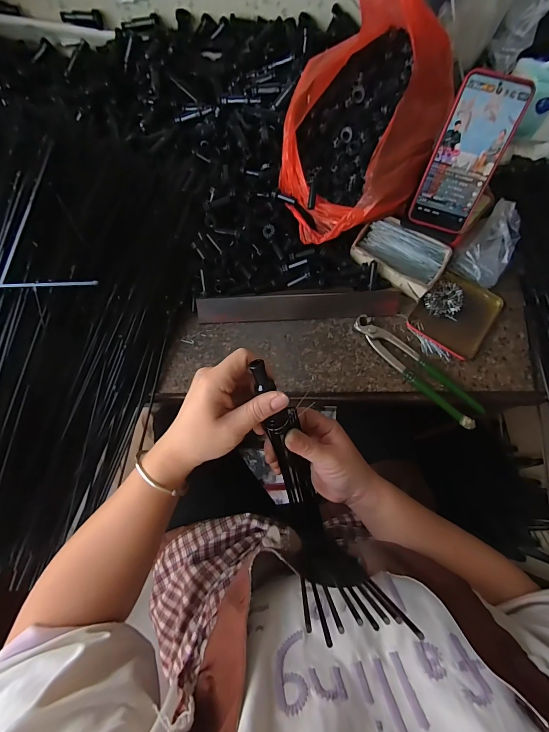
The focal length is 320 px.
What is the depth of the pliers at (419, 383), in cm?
43.2
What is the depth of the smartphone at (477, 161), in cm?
40.8
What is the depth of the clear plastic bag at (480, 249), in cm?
47.1
